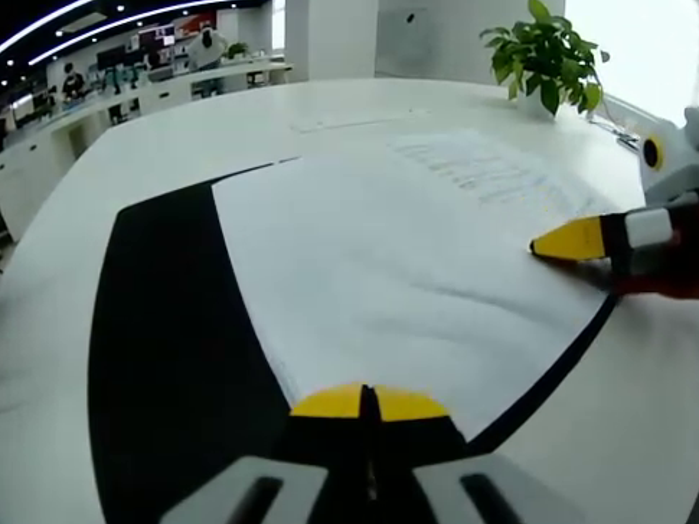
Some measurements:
- the spot at pixel (239,12) distance from the spot at pixel (188,251) (inches): 311
- the spot at pixel (264,39) observed depth (inches): 228
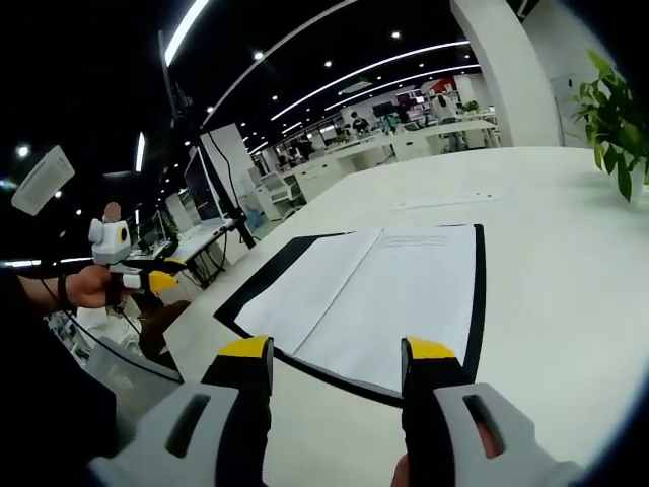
- the spot at pixel (278,380) distance from the spot at pixel (387,188) (inches): 26
- the spot at pixel (494,245) observed depth (inches): 10
